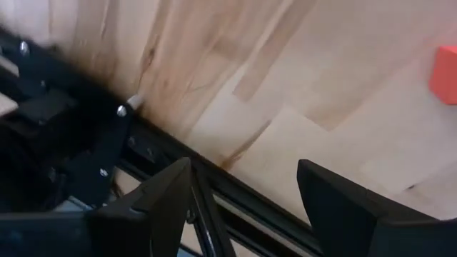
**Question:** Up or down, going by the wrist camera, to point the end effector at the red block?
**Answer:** Looks like up.

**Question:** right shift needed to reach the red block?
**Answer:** yes

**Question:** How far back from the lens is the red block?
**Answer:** About 14.5 cm.

